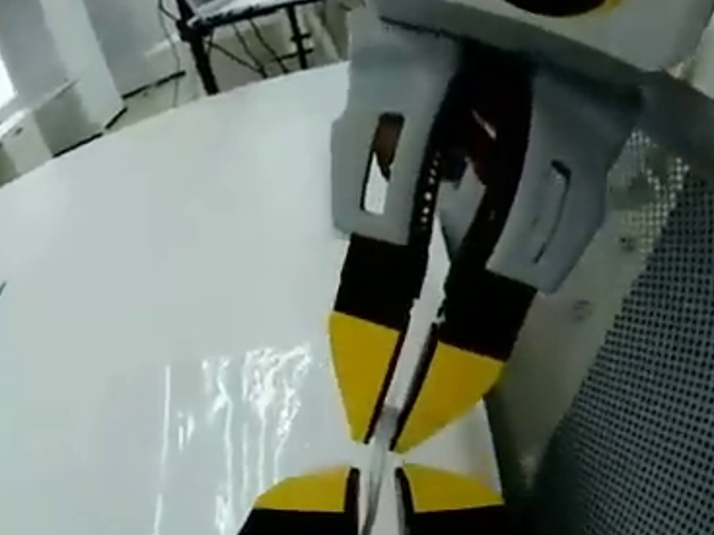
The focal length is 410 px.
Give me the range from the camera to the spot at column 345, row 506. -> Maybe 8.3 cm.
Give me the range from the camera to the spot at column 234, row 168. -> Maybe 47.0 cm.
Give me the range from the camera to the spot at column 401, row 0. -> Maybe 8.0 cm.
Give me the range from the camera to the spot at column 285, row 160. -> Maybe 45.4 cm.
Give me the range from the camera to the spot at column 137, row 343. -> Maybe 29.9 cm.
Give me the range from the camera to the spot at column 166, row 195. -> Maybe 46.5 cm.
